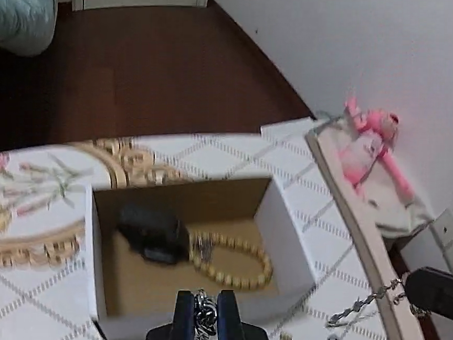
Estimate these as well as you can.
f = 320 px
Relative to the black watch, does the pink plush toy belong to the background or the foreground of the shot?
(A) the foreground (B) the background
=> (B)
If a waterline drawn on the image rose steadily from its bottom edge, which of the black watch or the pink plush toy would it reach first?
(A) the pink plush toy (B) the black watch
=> (B)
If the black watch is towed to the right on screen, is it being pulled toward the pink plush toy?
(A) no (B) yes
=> (B)
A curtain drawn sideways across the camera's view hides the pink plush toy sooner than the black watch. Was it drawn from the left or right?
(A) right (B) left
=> (A)
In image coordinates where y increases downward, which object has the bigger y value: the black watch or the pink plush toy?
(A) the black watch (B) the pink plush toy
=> (A)
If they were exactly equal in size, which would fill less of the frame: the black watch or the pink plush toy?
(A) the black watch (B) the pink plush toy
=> (B)
